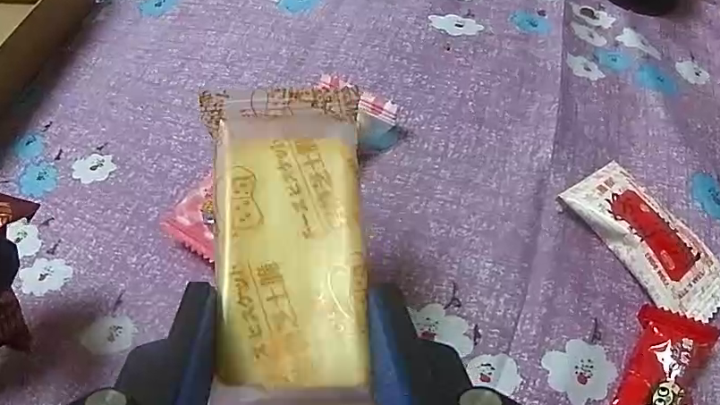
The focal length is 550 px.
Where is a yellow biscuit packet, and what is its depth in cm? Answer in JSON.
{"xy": [289, 264], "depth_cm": 12.3}
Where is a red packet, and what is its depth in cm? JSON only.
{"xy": [672, 349], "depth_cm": 13.0}
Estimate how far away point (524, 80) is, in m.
0.230
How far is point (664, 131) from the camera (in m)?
0.198
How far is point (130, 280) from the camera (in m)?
0.186
